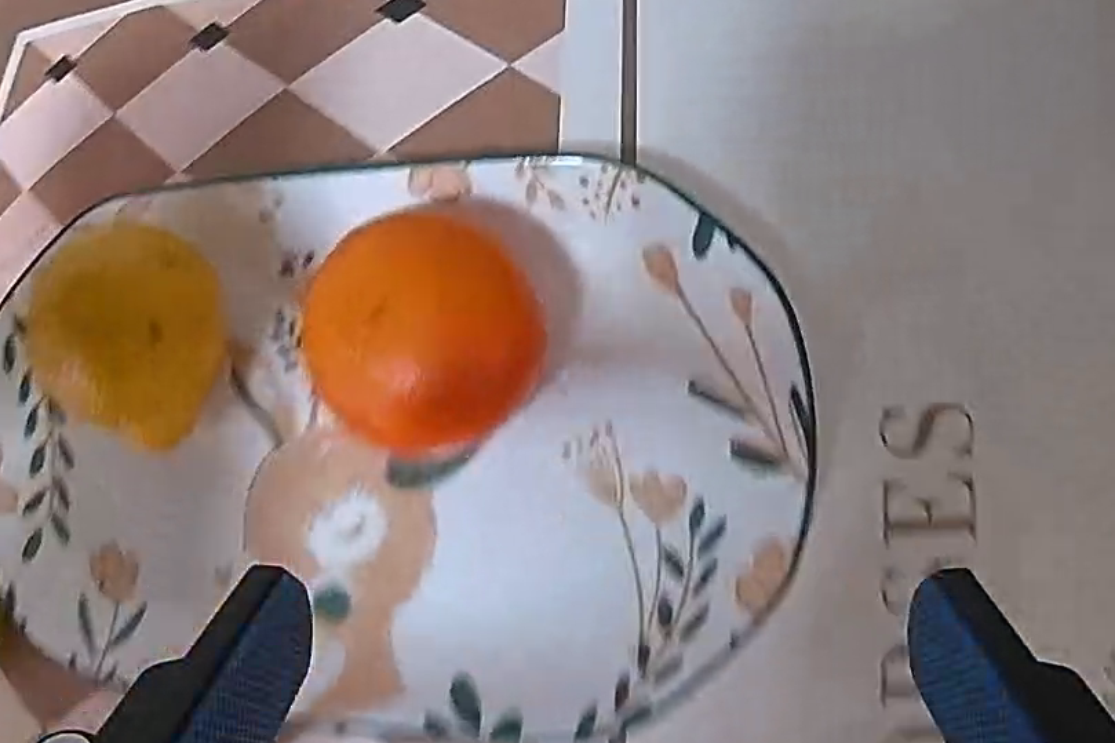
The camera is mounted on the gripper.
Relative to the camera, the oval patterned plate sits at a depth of 226 mm.
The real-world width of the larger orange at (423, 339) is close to 60 mm.
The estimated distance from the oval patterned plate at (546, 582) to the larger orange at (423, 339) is 77 mm.
